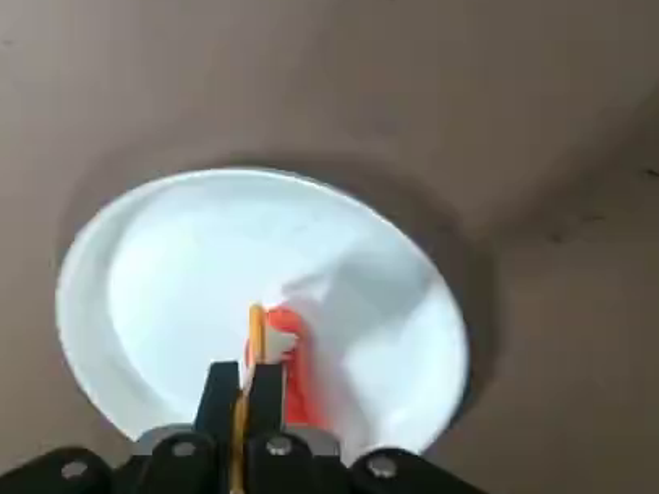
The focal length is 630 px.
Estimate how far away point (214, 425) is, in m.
0.120
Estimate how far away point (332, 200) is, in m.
0.248
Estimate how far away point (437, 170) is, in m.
0.250
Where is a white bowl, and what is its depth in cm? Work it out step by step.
Location: (164, 274)
Edge pixels: (57, 288), (466, 332)
Size in the image = sqrt((466 - 57)^2 + (332 - 288)^2) = 411 px
Actual size: about 18.2 cm
Distance from the camera = focal length * actual size / size in the image = 630 * 18.2 / 411 = 27.9 cm
